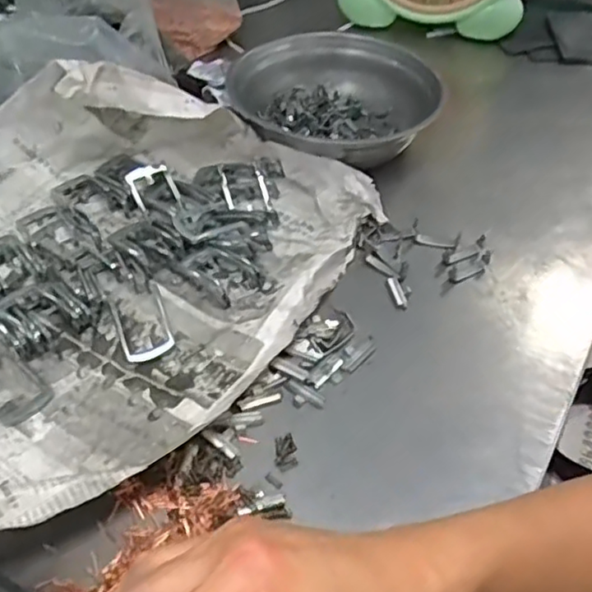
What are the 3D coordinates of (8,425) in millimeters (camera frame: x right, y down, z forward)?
(-182, 82, 399)

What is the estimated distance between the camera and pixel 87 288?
0.477m

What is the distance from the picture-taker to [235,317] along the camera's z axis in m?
0.455

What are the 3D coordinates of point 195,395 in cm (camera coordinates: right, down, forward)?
(-6.4, 6.3, 39.8)

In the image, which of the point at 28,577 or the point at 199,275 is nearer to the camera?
the point at 28,577

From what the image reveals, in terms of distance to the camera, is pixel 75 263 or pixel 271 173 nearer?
pixel 75 263

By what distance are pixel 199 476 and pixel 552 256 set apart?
0.338m

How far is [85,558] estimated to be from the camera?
0.344 m

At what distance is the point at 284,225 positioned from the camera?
1.742 feet

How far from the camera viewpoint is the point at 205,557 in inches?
8.89

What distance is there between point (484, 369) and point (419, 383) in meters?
0.048

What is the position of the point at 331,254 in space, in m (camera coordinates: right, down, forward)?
(0.027, -0.032, 0.484)

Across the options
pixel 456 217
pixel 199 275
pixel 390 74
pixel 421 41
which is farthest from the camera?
pixel 421 41

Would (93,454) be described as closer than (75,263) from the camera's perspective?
Yes

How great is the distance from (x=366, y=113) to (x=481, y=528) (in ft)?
1.594

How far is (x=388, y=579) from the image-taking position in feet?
0.735

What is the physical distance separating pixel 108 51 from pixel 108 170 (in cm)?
9.9

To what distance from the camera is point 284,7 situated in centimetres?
96.0

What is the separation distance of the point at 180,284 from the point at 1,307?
12.7 cm

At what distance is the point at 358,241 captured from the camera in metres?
0.510

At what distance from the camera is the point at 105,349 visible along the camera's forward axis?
43.9cm

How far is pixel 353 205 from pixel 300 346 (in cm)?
16.0

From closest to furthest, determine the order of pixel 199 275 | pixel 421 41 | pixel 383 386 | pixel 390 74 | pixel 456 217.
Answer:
1. pixel 383 386
2. pixel 199 275
3. pixel 456 217
4. pixel 390 74
5. pixel 421 41
